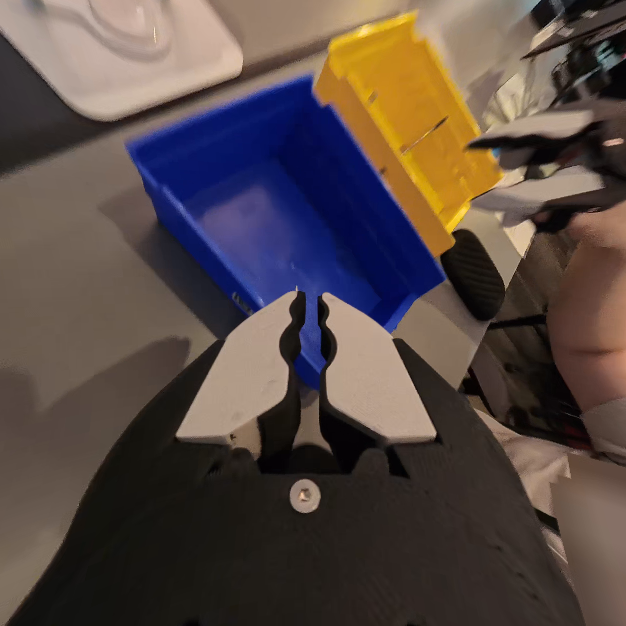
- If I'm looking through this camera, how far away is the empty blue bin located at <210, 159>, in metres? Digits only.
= 0.269
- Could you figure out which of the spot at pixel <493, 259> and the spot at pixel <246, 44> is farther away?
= spot at pixel <493, 259>
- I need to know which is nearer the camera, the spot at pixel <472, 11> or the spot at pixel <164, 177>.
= spot at pixel <164, 177>
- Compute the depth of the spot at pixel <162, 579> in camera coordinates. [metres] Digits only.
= 0.041
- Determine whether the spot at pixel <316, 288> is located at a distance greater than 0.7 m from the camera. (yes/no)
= no
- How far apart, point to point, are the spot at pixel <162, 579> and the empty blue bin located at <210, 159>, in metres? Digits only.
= 0.313
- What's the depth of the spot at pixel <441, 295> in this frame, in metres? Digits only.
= 0.485
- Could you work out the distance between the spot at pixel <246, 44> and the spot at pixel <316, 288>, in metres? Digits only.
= 0.351
